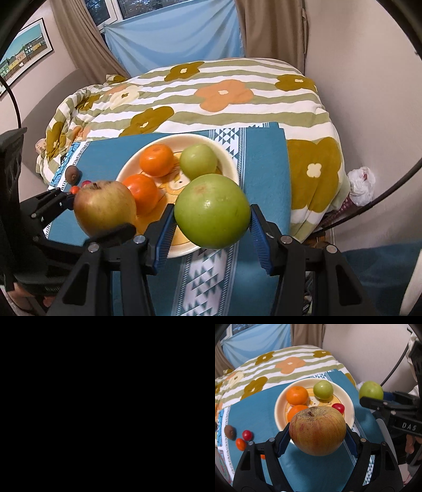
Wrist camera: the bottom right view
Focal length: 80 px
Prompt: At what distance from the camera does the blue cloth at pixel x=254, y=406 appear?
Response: Around 202 mm.

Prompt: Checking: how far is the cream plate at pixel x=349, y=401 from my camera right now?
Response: Looks like 196 mm.

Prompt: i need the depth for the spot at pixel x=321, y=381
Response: Close to 203 mm.

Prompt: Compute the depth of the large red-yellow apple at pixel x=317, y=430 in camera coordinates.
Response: 74 mm.

